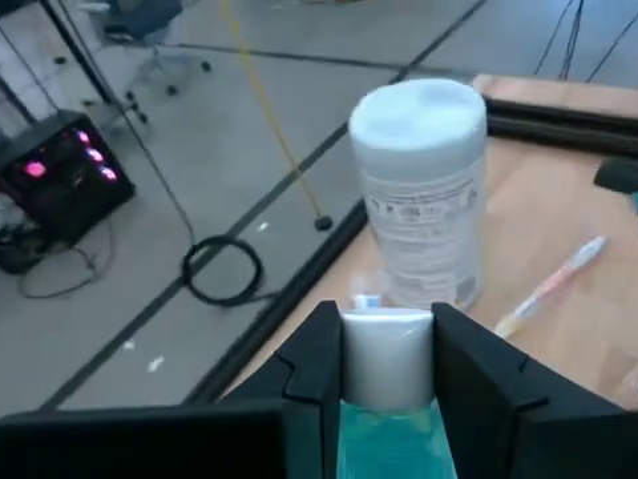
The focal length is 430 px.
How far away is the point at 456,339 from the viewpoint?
82mm

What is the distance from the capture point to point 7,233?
2.320 meters

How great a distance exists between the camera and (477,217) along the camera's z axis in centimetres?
35.0

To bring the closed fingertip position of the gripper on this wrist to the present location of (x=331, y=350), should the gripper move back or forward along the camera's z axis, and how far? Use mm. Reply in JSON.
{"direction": "back", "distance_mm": 29}

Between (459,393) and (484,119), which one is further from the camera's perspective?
(484,119)

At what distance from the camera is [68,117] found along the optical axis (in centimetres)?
217.1

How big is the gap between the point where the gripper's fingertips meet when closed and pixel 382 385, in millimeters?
20

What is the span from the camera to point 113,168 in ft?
7.701

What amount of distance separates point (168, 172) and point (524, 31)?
2.414 metres

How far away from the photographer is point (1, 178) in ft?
6.469

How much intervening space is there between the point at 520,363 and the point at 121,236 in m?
2.358

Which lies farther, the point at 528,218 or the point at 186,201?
the point at 186,201

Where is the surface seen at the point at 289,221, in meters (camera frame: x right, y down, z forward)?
(-0.132, -0.081, 1.964)

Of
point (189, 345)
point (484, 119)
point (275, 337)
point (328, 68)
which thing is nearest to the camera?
point (484, 119)

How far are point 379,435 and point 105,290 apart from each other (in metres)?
2.077

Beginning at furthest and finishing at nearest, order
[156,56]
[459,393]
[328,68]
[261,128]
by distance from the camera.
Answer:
[156,56], [328,68], [261,128], [459,393]

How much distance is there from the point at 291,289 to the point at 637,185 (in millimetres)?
341

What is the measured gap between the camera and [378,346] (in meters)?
0.092

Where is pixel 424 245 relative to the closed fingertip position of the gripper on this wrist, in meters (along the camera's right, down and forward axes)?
(0.070, -0.015, 0.245)

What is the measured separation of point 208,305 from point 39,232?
1.183 metres

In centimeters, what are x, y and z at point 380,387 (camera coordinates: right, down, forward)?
(1.3, 3.2, 9.2)

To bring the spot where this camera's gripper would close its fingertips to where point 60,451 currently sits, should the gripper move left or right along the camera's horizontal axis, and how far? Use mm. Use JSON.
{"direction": "left", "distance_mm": 40}

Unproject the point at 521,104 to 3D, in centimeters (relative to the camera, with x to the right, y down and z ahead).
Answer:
(30.6, -20.4, 62.9)

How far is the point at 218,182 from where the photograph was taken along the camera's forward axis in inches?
91.82

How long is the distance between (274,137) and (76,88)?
1.633 m

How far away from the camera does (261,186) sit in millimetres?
2206

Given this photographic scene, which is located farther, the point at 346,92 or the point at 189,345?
the point at 346,92
